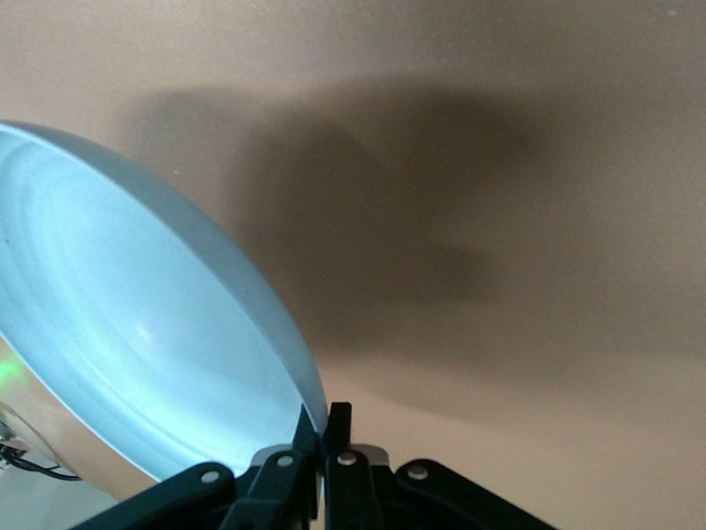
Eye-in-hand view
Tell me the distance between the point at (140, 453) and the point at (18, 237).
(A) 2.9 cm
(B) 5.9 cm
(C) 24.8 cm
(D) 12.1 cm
(D)
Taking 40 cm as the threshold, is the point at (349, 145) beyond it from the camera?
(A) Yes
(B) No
(B)
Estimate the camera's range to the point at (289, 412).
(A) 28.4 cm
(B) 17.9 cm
(B)
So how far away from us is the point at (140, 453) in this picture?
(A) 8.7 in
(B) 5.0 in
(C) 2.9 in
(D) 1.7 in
(A)
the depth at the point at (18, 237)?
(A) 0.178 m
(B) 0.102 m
(A)
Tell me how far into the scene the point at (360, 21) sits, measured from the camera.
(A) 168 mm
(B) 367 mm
(A)
